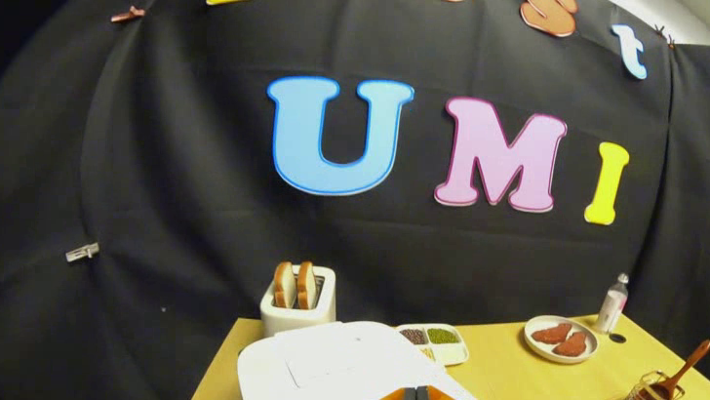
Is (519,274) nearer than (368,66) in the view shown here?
No

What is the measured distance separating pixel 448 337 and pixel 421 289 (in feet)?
0.559

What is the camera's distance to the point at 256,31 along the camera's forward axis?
0.635 metres

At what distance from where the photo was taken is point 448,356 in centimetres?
55.1

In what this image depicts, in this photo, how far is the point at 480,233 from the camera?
755 millimetres

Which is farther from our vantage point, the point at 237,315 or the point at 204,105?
the point at 237,315

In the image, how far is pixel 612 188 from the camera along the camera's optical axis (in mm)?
743

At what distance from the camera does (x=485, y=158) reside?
721 millimetres

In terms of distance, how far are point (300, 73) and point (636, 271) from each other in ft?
4.097

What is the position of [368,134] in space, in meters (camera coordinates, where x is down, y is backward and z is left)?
(-0.172, -0.703, -0.026)

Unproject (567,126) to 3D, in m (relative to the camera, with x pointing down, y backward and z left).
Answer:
(-0.263, -0.709, -0.572)

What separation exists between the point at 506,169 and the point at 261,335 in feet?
2.512

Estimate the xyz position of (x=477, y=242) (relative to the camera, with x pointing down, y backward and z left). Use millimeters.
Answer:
(121, -757, -317)

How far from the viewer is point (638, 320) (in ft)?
2.270

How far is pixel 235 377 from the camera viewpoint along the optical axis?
48.6 centimetres

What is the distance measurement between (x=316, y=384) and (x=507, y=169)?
0.703m

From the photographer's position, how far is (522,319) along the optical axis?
2.625 ft

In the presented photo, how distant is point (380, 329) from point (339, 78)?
597 mm

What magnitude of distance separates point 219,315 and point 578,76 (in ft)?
4.199

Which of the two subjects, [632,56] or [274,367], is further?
[632,56]

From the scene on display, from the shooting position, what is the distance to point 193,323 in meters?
0.732
